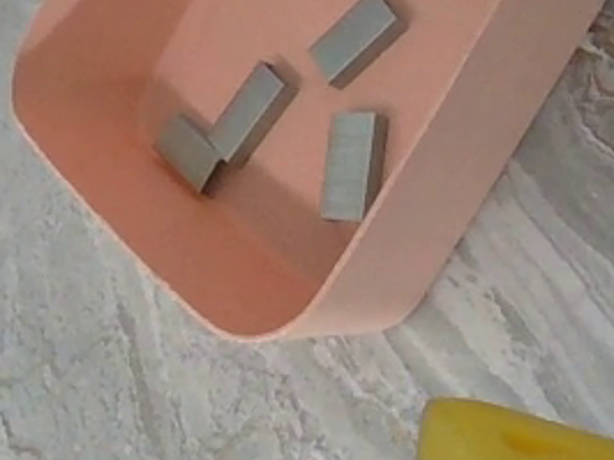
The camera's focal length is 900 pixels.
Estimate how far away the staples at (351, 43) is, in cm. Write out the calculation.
Physical size ≈ 2.3 cm
Opposite edges: (322, 71), (391, 6)
Size in the image = √((391 - 322)² + (71 - 6)²) = 95 px
Depth = focal length × physical size / size in the image = 900 × 2.3 / 95 = 21.8 cm
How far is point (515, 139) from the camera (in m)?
0.185
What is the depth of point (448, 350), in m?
0.188
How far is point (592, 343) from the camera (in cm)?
16.9
